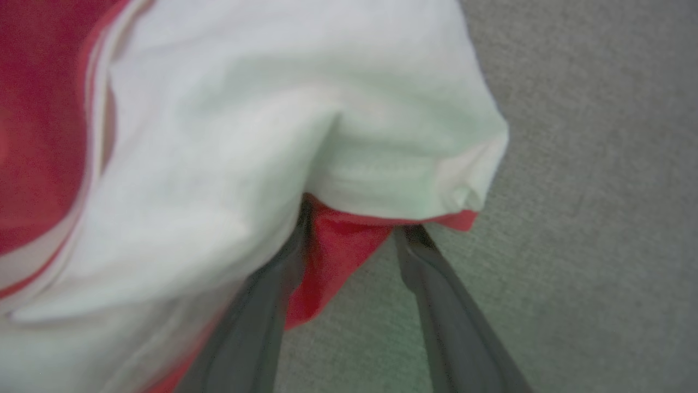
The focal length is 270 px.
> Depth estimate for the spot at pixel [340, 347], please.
0.093 meters.
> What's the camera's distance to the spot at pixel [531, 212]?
0.095 meters.
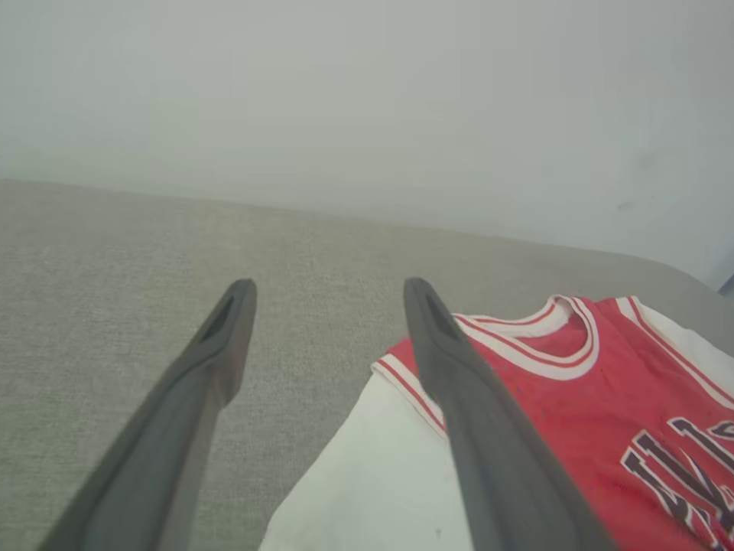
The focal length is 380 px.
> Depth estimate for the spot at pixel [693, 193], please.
0.797 meters.
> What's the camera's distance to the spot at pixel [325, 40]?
0.482 meters.
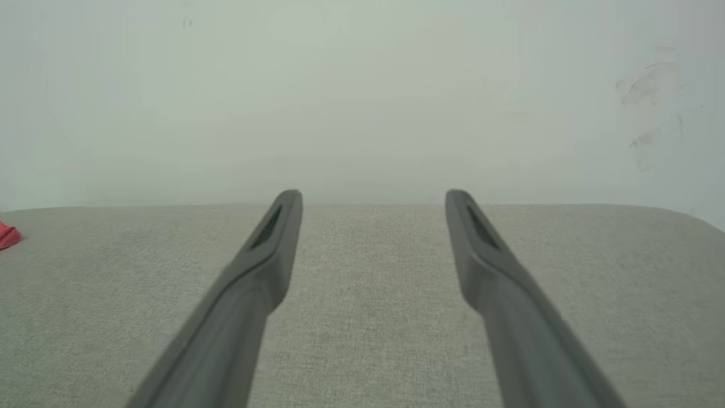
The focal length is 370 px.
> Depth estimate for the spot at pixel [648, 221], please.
0.413 meters.
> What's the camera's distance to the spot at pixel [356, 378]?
0.254 meters.
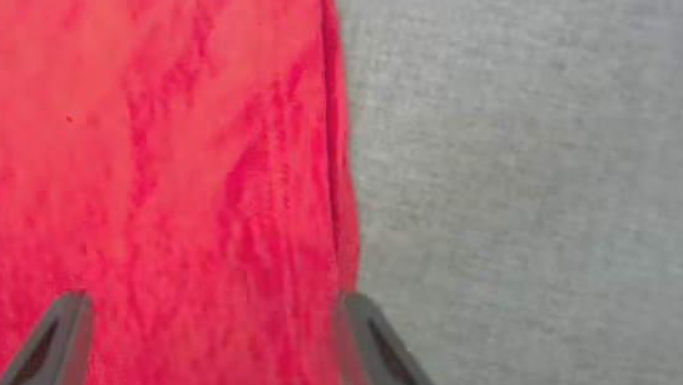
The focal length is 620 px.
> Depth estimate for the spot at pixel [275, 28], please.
0.178 meters.
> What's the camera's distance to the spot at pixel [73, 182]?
0.171 meters.
